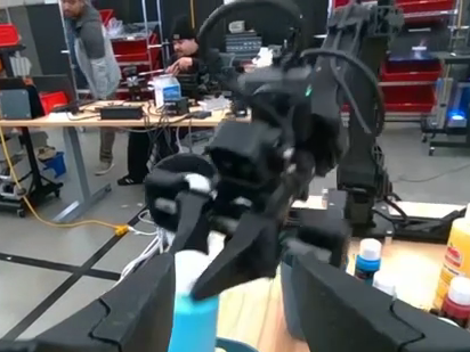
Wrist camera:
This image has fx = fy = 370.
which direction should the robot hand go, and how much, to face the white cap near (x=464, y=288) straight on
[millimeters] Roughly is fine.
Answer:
292 millimetres right and 177 millimetres down
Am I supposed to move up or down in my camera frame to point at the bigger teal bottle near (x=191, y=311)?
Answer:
down
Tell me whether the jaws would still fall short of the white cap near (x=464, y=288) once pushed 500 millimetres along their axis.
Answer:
no
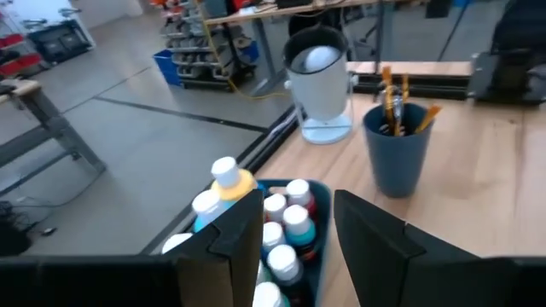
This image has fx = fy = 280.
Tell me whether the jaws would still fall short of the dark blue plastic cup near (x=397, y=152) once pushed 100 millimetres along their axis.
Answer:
yes
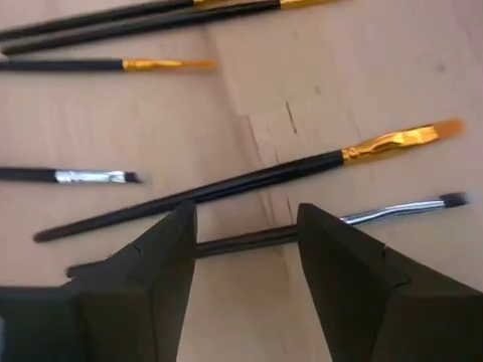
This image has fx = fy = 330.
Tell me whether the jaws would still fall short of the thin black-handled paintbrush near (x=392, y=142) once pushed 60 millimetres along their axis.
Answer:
no
